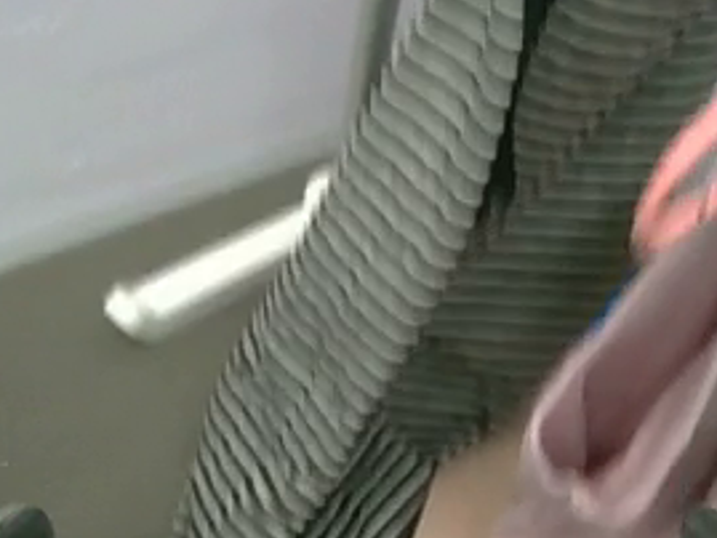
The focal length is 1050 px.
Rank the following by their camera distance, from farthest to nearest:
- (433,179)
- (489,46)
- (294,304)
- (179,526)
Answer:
(179,526)
(294,304)
(433,179)
(489,46)

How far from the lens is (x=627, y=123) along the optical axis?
0.48m

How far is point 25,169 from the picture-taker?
2.394 feet

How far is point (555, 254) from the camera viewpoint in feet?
1.70

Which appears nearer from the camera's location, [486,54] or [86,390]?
[486,54]

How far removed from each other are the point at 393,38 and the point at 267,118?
0.23 m

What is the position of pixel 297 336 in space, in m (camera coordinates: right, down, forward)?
(-0.027, 0.030, 0.461)

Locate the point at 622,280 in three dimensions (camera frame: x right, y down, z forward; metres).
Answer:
(0.140, 0.007, 0.552)

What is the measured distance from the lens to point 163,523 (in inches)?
21.57

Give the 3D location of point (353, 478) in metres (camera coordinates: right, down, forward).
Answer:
(-0.003, 0.106, 0.523)

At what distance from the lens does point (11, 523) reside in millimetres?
133

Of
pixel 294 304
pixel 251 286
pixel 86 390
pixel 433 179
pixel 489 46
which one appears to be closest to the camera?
pixel 489 46

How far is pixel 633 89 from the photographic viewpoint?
46.6 centimetres

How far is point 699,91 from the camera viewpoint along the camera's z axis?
19.74 inches

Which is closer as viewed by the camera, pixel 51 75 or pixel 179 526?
pixel 179 526

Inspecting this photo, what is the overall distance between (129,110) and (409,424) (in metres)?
0.34

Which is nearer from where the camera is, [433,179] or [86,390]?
[433,179]

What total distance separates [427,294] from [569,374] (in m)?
0.07

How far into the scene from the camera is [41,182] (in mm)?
745

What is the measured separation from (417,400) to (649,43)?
0.22 meters

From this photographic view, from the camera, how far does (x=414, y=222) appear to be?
401mm

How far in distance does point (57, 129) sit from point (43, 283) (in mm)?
121

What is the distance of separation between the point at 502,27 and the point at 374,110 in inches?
2.95
